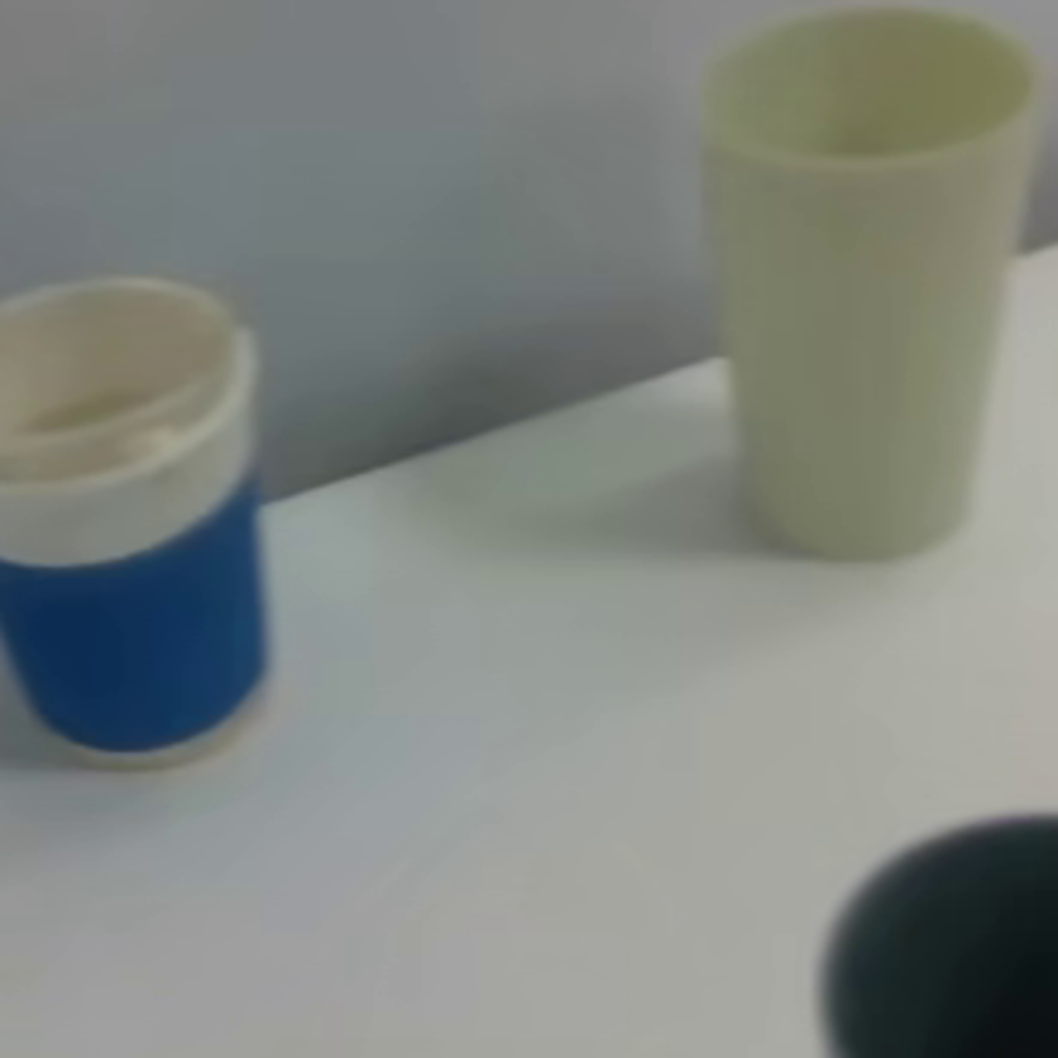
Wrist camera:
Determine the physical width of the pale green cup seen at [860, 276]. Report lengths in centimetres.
7
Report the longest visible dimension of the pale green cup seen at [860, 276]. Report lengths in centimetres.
14
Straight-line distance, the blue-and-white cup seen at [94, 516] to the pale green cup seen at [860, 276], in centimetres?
19
